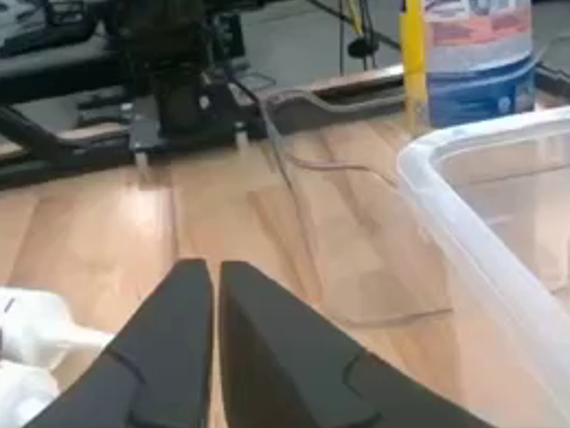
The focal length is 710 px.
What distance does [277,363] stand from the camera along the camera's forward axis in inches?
2.91

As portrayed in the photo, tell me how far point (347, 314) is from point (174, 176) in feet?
1.009

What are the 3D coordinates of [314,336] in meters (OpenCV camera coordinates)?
(0.003, 0.013, 0.081)

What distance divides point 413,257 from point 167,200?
0.807ft

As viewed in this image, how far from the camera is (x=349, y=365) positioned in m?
0.074

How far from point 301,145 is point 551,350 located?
1.881 feet

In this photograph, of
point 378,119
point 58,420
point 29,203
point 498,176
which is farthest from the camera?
point 378,119

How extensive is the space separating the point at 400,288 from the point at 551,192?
0.184 meters

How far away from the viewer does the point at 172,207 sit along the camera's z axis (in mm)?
630

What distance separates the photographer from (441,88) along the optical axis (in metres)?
0.646

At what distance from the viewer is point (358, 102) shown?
814mm

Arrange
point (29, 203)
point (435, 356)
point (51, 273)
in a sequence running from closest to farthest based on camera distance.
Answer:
1. point (435, 356)
2. point (51, 273)
3. point (29, 203)

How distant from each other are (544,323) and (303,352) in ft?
0.358

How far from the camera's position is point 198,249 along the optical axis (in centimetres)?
55.2

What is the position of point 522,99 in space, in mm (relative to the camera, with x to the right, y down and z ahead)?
(200, -100, 656)

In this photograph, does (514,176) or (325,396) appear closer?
(325,396)

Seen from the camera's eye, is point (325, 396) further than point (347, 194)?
No

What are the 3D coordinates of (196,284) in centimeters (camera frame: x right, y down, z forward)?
(-1.2, 0.9, 9.5)

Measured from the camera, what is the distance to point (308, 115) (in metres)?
0.778

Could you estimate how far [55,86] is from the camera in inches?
41.72

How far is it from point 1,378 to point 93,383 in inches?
12.61

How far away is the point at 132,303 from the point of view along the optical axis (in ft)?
1.595

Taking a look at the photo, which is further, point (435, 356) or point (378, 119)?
point (378, 119)
